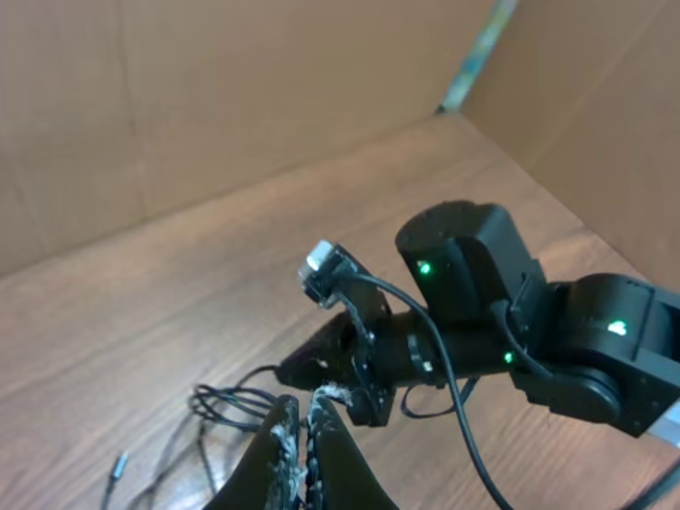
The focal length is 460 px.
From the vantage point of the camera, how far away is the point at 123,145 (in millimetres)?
571

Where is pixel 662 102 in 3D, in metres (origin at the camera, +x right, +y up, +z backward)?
(0.526, 0.250, -0.782)

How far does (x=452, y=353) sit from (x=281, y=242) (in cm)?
46.0

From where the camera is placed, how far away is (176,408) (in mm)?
557

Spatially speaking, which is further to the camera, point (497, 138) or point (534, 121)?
point (497, 138)

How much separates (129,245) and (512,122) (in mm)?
800

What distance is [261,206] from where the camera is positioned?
30.59 inches

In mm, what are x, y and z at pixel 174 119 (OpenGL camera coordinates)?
(-219, 179, -594)

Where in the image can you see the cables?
[230,404]

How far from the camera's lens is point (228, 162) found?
725mm

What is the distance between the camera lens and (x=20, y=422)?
50.3 centimetres

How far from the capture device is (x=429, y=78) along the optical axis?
0.923 meters

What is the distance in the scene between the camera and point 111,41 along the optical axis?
46.4 centimetres

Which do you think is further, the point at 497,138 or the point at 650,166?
the point at 497,138

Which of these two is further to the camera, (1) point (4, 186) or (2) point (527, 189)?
(2) point (527, 189)

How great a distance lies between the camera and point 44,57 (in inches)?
17.04

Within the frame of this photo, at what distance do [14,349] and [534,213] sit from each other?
2.983 ft

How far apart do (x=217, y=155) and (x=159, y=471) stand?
17.35 inches
